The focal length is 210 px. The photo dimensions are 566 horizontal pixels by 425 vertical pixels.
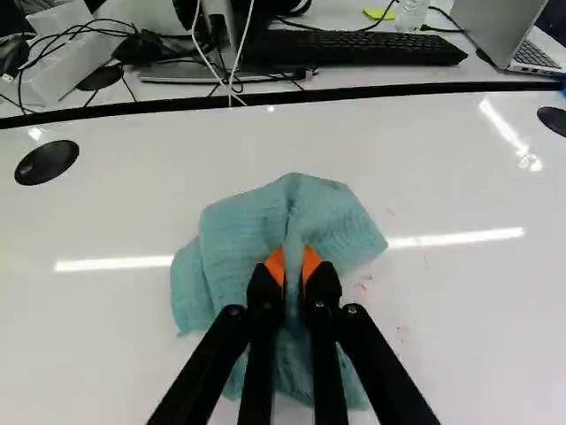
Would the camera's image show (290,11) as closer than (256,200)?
No

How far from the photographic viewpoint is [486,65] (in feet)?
1.374

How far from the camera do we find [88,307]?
19.2 centimetres

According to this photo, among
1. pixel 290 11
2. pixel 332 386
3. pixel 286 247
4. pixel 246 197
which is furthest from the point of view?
pixel 290 11

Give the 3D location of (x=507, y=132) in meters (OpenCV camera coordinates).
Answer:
(0.341, -0.139, 0.323)

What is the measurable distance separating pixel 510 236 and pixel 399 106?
25.2 cm

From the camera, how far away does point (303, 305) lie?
0.423 feet

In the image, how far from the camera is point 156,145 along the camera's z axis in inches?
11.98

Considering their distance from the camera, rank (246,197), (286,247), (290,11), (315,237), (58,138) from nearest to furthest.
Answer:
(286,247) < (315,237) < (246,197) < (58,138) < (290,11)

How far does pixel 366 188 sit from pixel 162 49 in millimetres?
485

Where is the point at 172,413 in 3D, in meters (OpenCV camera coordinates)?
(-0.044, 0.073, 0.078)

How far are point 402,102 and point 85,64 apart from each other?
580 mm

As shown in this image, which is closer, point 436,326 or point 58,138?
point 436,326

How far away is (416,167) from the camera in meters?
0.286

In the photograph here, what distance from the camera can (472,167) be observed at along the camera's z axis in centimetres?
28.6

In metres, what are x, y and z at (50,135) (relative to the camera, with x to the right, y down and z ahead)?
(-0.368, -0.130, 0.312)

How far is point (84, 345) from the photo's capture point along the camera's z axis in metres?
0.176

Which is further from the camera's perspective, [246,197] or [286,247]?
[246,197]

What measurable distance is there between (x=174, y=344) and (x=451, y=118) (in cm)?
48.0

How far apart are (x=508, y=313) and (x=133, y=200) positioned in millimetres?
415

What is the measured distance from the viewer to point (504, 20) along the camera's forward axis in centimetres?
37.7

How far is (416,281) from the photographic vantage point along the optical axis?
0.689 ft

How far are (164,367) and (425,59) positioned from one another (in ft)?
1.992
